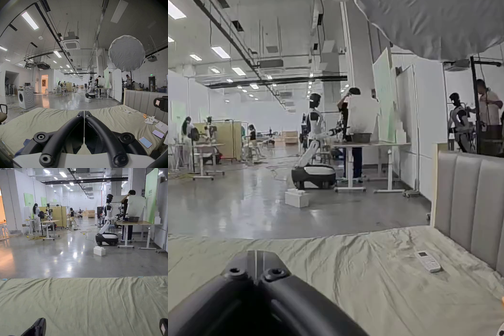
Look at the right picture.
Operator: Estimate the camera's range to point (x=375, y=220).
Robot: 2886 millimetres.
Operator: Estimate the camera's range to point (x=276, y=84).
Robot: 7535 millimetres.
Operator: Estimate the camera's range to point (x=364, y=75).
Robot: 6095 millimetres.
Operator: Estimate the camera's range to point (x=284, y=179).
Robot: 5458 millimetres.
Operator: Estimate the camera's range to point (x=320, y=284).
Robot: 810 millimetres.
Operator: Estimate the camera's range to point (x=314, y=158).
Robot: 4852 millimetres.
